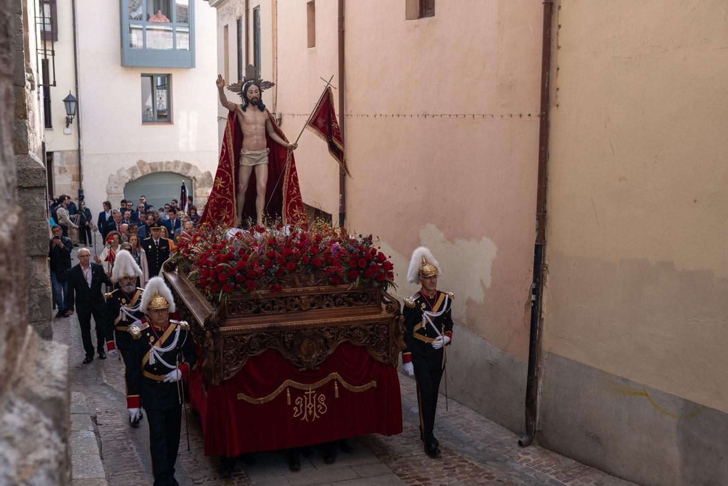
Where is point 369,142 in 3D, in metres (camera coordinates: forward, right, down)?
(12.89, 0.09, -1.53)

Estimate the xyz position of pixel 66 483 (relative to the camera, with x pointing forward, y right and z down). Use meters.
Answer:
(1.92, -0.68, 0.55)

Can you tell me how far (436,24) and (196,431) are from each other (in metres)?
5.80

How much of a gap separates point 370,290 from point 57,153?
23.0 metres

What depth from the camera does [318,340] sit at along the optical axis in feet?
26.6

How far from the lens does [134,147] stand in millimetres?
29789

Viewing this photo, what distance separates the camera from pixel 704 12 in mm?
6613

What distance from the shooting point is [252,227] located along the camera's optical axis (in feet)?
32.3

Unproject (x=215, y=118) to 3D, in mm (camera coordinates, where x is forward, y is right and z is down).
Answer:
(31156, -5502, -4601)

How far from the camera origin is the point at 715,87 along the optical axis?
6559 mm

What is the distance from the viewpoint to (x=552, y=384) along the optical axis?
8.44 m

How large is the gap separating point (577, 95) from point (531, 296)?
2070 millimetres

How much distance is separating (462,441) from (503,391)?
741mm

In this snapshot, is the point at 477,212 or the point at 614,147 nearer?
the point at 614,147

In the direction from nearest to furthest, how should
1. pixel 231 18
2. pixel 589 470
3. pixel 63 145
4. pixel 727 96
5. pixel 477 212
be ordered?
pixel 727 96 < pixel 589 470 < pixel 477 212 < pixel 231 18 < pixel 63 145

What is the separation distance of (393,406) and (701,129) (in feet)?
12.9

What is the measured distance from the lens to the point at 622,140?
295 inches

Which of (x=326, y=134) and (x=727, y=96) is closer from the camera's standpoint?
(x=727, y=96)

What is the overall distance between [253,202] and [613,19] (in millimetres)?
5171

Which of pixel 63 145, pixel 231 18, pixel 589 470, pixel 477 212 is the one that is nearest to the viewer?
pixel 589 470

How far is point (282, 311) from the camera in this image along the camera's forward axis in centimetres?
806

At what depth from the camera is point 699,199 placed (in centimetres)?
674

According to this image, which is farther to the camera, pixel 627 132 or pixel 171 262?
pixel 171 262
